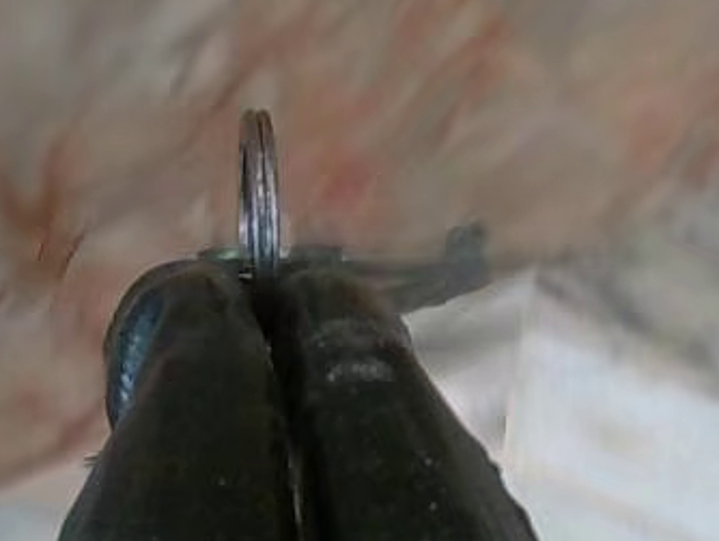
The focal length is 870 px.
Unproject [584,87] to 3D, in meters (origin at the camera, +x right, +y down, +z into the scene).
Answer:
(0.103, -0.085, 0.420)

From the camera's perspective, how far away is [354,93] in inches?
13.27

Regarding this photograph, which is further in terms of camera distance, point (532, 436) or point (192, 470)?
point (532, 436)

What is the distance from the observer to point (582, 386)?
0.776 m

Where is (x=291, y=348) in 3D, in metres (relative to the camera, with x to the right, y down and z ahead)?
(-0.006, 0.007, 0.078)

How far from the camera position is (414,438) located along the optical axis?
6.4 cm

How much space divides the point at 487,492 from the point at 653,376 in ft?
2.512

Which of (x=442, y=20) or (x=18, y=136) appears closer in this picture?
(x=18, y=136)

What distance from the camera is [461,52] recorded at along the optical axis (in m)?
0.349

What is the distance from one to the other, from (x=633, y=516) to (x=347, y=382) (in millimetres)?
719

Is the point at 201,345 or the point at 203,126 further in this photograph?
the point at 203,126

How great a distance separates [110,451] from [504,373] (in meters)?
0.731

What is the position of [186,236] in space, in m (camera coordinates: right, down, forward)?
(-0.076, -0.015, 0.370)

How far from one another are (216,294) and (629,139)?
448mm

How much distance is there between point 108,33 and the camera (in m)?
0.252

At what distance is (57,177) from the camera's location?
29.8cm

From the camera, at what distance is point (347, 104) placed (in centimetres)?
34.2

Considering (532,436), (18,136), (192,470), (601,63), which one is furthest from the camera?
(532,436)

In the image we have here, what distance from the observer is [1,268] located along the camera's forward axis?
329 mm

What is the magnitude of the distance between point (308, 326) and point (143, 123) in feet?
0.767

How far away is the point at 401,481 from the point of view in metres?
0.061

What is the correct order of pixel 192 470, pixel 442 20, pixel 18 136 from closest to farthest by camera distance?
pixel 192 470 < pixel 18 136 < pixel 442 20
